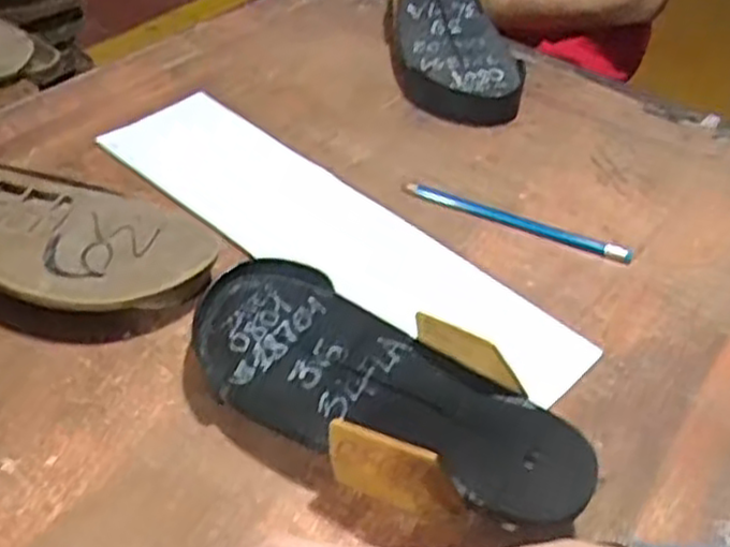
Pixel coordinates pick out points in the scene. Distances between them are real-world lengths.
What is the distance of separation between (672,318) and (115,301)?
35.3 cm

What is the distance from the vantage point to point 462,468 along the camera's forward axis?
376 millimetres

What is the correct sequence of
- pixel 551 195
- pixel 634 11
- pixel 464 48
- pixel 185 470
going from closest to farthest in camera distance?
pixel 185 470 → pixel 551 195 → pixel 464 48 → pixel 634 11

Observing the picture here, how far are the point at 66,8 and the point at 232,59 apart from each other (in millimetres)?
739

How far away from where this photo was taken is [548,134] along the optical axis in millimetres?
664

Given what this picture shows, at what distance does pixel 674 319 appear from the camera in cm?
51.3

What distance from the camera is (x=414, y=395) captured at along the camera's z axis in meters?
0.41

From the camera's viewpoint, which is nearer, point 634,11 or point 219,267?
point 219,267

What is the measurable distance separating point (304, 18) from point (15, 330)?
44.8 centimetres

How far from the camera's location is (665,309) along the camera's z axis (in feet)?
1.70

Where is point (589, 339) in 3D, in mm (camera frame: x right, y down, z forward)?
(143, 42, 490)

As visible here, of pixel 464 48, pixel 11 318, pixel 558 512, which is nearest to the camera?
pixel 558 512

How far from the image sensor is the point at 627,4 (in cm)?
101.4

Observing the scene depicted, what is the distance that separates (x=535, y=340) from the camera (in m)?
0.51

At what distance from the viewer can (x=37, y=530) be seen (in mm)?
381

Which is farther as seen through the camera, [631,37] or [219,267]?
[631,37]

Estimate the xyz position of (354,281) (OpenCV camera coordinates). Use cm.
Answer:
(-0.7, 0.6, 60.0)

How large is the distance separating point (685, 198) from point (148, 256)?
40.9 cm

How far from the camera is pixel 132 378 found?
0.45 m

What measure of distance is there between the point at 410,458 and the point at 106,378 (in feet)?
0.64

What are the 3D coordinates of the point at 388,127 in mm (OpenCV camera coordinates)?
(20, -124, 666)

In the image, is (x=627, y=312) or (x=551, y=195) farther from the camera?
(x=551, y=195)

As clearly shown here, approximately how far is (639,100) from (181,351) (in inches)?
19.40
